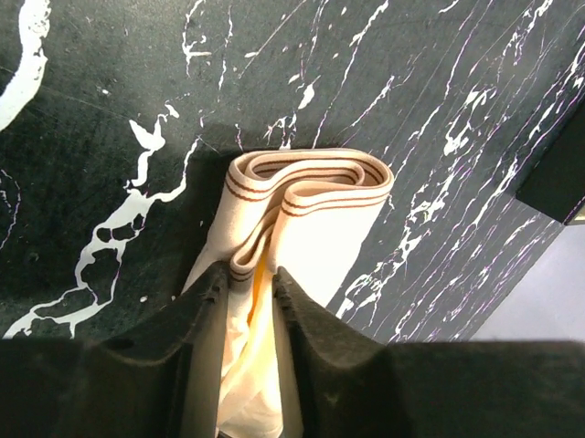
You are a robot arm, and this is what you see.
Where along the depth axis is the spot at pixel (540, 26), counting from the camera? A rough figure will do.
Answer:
9 in
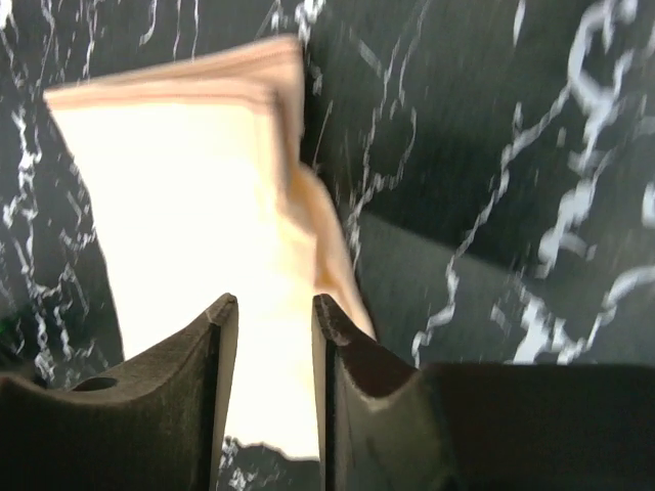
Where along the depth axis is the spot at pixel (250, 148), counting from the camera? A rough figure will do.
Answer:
7 in
